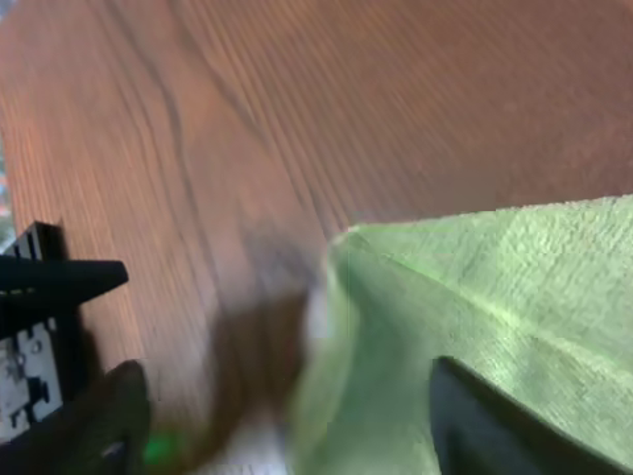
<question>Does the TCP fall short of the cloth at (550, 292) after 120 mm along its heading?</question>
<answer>Nope</answer>
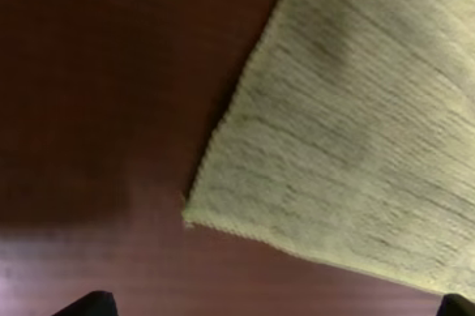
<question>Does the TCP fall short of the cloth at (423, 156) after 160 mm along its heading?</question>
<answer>Nope</answer>
